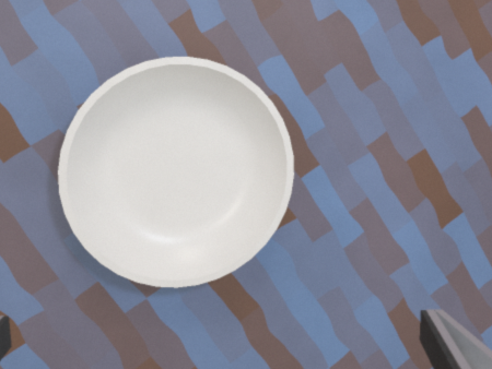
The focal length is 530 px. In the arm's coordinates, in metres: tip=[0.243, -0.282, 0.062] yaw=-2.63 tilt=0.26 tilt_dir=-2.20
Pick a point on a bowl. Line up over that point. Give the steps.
Bowl: pixel (176, 171)
Going straight down, the gripper lands at: (171, 194)
Offset right in the image ≈ 0.003 m
Offset up in the image ≈ 0.009 m
Image right, in the arm's axes = (cos(yaw), sin(yaw)) = (cos(-2.63), sin(-2.63)) = (-0.872, -0.490)
Image up, in the arm's axes = (-sin(yaw), cos(yaw)) = (0.490, -0.872)
Move = offset right × image right + offset up × image up = 0.003 × (-0.872, -0.490) + 0.009 × (0.490, -0.872) = (0.002, -0.009) m
New position = tip + move = (0.243, -0.282) + (0.002, -0.009) = (0.245, -0.291) m
Length of the move = √(0.002² + (-0.009)²) = 0.009 m
Lined up already (within 0.02 m)? 0.009 < 0.02, so yes
